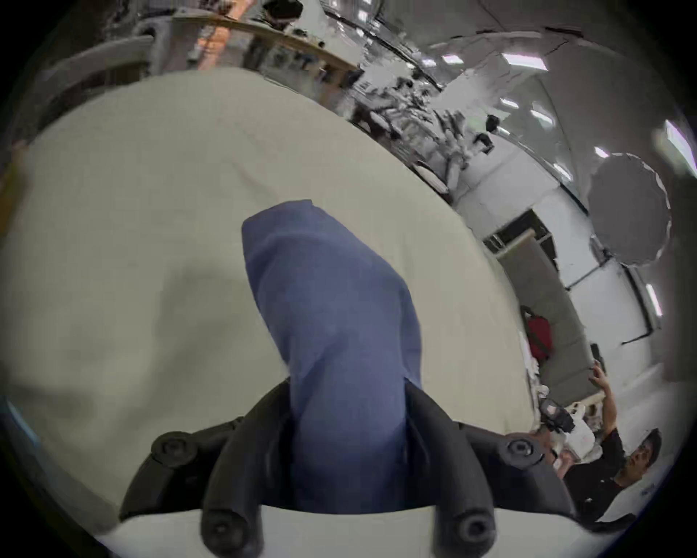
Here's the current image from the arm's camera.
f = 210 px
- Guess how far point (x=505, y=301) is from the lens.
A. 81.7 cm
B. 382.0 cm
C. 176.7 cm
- A
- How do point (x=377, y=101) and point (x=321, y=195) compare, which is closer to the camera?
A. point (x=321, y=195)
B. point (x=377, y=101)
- A
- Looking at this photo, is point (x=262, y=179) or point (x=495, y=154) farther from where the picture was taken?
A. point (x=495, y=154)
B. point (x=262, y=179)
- A
